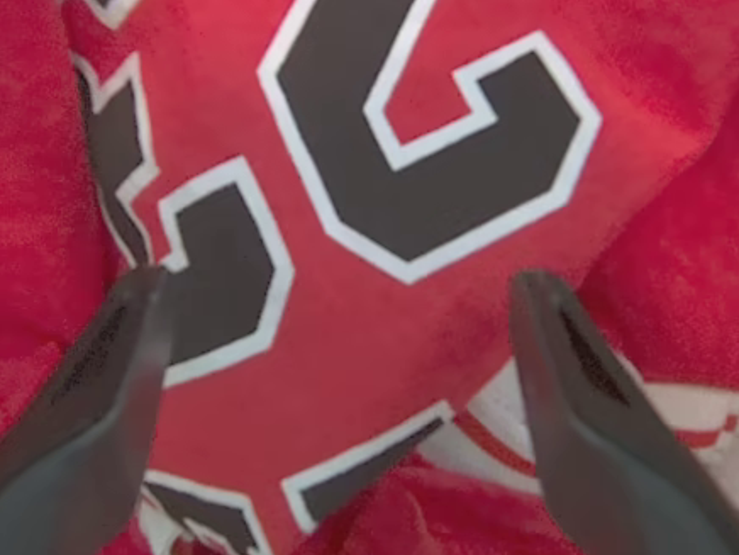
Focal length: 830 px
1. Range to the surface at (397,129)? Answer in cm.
11.5 centimeters.
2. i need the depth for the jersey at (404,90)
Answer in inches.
4.5 inches.
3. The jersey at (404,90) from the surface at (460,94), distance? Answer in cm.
0.8 centimeters.
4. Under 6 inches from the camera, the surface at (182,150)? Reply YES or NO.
YES.
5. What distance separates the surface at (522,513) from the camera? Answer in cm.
14.2 centimeters.
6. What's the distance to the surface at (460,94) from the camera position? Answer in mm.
115 millimeters.
